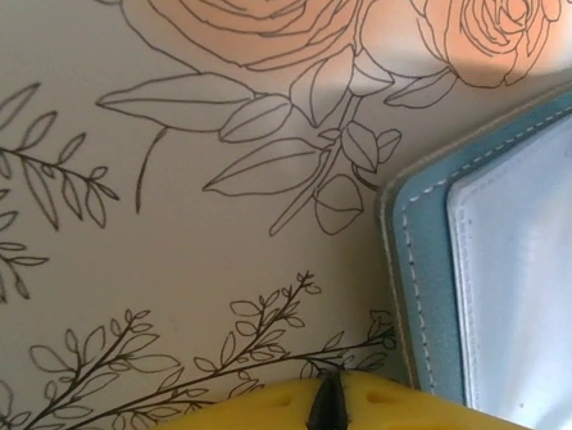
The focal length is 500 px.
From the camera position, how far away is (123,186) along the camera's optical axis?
67mm

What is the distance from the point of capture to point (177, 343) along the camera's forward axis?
7.7cm

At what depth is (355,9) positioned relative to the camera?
0.071 metres

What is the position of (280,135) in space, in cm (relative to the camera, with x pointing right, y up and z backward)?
(-0.1, 1.2, -7.2)

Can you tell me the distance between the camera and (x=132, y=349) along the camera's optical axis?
75 mm

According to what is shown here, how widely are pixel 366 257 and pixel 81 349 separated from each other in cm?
4.6

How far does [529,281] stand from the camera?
0.285ft

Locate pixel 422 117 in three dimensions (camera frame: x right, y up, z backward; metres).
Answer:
(0.022, 0.016, -0.081)

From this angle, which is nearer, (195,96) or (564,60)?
(195,96)

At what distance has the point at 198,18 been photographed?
0.063m

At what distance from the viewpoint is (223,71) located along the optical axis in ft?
0.218

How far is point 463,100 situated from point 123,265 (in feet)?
0.196

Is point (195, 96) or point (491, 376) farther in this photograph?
point (491, 376)

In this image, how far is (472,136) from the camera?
8.2 centimetres

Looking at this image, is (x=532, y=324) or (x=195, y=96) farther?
(x=532, y=324)

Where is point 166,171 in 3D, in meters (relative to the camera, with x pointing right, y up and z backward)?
(-0.016, 0.006, -0.068)

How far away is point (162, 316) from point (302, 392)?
2.5cm

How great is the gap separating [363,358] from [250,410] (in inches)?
1.05

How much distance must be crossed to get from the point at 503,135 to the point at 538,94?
0.018m

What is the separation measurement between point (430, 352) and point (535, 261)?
27mm

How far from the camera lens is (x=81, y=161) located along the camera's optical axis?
0.209 feet
